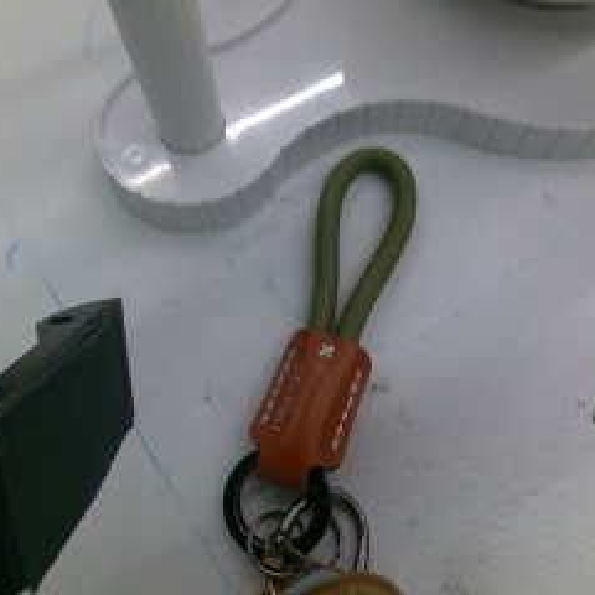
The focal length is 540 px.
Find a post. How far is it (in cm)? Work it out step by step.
Location: (169, 75)
Edges: (140, 81), (210, 55)
Size in the image = √((210 − 140)² + (81 − 55)²) = 75 px
True size ≈ 1.9 cm
Distance from the camera = focal length × true size / size in the image = 540 × 1.9 / 75 = 13.7 cm
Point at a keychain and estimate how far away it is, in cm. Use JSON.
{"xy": [311, 400], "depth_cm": 13.7}
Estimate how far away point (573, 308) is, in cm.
16.1
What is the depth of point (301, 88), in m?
0.171
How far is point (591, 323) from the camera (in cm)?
16.0
